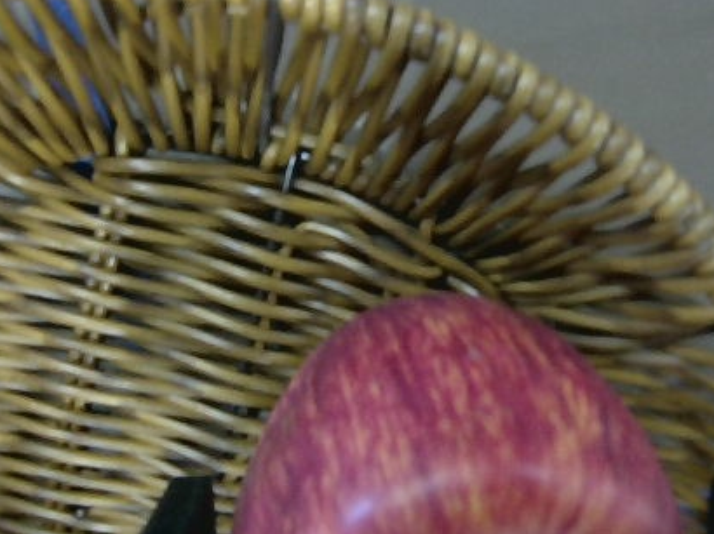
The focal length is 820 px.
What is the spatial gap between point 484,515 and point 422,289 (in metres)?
0.067

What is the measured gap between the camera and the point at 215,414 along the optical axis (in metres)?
0.181

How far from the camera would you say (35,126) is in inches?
6.10

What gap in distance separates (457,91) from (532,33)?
21 millimetres

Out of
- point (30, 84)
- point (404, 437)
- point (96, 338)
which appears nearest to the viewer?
point (404, 437)

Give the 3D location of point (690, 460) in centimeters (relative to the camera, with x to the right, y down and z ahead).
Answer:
(6.9, 4.0, 16.8)

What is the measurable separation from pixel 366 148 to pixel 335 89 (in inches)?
0.61

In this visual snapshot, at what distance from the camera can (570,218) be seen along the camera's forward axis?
0.487 feet

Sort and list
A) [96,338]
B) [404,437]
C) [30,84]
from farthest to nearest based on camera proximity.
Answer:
1. [96,338]
2. [30,84]
3. [404,437]

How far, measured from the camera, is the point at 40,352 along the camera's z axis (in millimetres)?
180

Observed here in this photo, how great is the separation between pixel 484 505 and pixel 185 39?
0.088 meters

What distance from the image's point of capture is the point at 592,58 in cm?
15.4

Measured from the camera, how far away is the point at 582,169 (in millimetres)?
148

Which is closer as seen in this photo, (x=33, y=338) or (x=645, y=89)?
(x=645, y=89)

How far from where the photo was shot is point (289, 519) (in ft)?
0.381

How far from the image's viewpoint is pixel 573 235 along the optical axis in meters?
0.152

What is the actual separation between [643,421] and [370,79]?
0.093 metres

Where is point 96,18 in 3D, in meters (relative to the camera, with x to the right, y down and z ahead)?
(-0.042, -0.041, 0.133)

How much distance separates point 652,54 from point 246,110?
3.10 inches

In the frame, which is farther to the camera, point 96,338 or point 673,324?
point 96,338

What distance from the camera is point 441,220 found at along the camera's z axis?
0.162 meters

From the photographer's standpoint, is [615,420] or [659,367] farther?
[659,367]

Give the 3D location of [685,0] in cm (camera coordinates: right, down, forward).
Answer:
(6.2, -5.1, 15.0)
